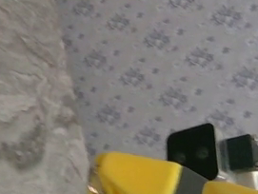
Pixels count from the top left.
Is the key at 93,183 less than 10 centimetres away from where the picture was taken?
no
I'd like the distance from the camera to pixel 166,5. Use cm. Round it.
73 centimetres
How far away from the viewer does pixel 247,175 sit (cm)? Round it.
26 centimetres
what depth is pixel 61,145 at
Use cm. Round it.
60 centimetres
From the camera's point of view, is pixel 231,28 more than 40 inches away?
no
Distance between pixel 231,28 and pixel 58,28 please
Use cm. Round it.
32 centimetres
